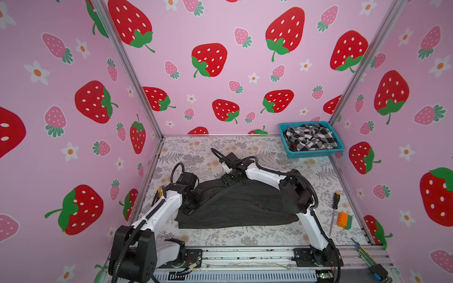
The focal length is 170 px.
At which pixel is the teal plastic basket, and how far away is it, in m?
(282, 126), 1.158 m
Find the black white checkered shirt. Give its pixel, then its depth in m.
(299, 138), 1.079 m
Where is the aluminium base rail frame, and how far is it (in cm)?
(283, 264), 74.5 cm
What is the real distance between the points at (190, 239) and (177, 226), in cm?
9.0
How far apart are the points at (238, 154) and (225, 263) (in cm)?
60.8
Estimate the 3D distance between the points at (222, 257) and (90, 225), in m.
0.545
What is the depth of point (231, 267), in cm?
74.3
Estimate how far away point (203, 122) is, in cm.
118.5
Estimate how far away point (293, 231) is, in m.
0.832
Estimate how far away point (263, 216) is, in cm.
86.4
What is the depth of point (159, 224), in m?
0.486
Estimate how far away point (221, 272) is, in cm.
72.3
